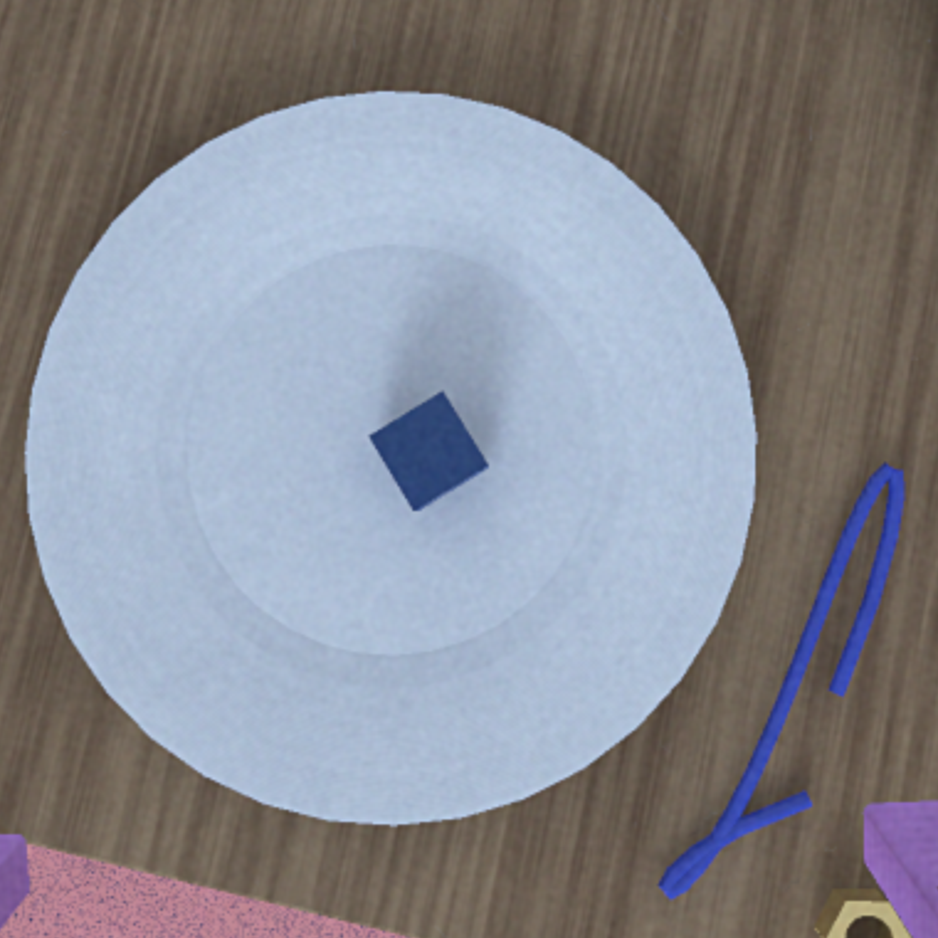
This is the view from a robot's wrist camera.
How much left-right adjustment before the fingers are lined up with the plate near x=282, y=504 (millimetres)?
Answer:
Roughly 74 millimetres to the left.
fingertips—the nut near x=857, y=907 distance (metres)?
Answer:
Around 0.314 metres to the nut near x=857, y=907.
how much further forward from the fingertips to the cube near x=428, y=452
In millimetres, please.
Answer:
253 millimetres ahead.
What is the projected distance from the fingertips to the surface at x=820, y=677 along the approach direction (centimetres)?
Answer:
Roughly 27.2 centimetres.
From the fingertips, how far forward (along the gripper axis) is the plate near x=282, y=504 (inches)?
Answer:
Still 11.0 inches.
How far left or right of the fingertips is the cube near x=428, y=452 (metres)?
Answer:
Something like 0.018 metres to the left.
